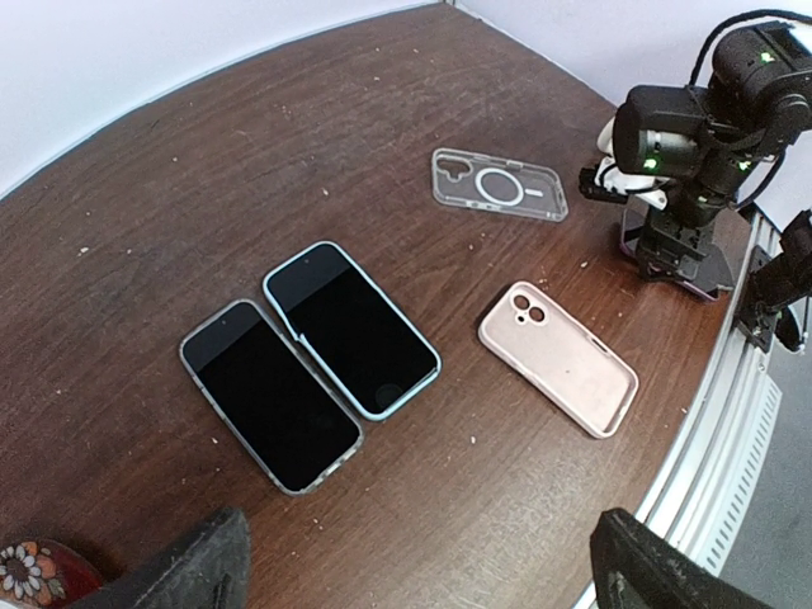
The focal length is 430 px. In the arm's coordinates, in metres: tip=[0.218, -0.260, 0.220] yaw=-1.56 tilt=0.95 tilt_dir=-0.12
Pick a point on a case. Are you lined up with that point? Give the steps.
Case: at (551, 349)
Where the gripper would land, going straight down: (366, 534)
Offset right in the image: about 0.154 m
Offset up in the image: about 0.155 m
Image right, in the arm's axes = (cos(yaw), sin(yaw)) = (cos(-1.56), sin(-1.56)) = (0.011, -1.000)
Image up, in the arm's axes = (-sin(yaw), cos(yaw)) = (1.000, 0.011)
Move = offset right * image right + offset up * image up = 0.154 * (0.011, -1.000) + 0.155 * (1.000, 0.011) = (0.157, -0.152) m
Target = tip + move = (0.218, -0.260) + (0.157, -0.152) = (0.375, -0.412) m
Distance to move = sqrt(0.157^2 + (-0.152)^2) = 0.219 m
Lined up (within 0.02 m)? 0.219 >= 0.02, so no
